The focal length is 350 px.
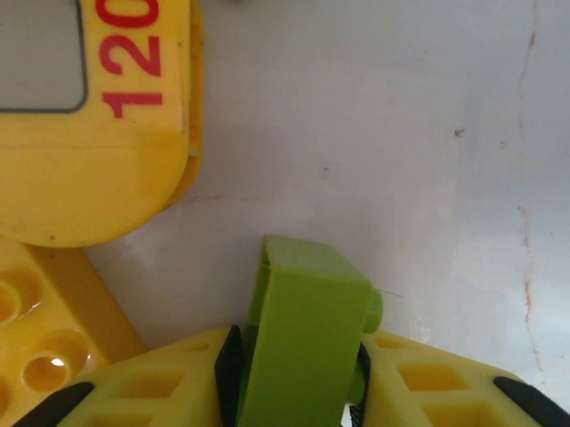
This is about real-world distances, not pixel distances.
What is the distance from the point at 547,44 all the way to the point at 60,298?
13.7cm

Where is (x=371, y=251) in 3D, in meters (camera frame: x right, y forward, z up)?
(0.024, 0.097, -0.011)

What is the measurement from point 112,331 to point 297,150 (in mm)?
61

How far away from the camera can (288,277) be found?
6.1cm

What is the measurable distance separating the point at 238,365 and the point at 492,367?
5.6 cm

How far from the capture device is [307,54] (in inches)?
3.44

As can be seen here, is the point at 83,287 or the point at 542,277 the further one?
the point at 542,277

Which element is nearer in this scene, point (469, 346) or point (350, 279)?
point (350, 279)

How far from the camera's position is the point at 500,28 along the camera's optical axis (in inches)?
3.72

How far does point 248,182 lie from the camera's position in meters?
0.089

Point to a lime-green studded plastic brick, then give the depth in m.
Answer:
(306, 337), 0.063 m

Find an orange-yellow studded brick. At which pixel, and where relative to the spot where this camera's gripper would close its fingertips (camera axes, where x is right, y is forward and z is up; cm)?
(35, 347), offset (-5.0, -2.6, 0.9)

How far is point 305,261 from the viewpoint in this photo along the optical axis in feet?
0.228

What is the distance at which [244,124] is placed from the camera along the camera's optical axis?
8.7cm

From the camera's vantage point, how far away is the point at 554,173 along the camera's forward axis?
10.4 centimetres

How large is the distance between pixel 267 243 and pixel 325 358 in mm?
29

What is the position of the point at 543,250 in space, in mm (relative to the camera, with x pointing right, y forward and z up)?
(79, 107, -12)

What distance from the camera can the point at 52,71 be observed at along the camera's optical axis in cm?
5.1

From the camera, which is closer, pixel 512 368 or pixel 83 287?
pixel 83 287
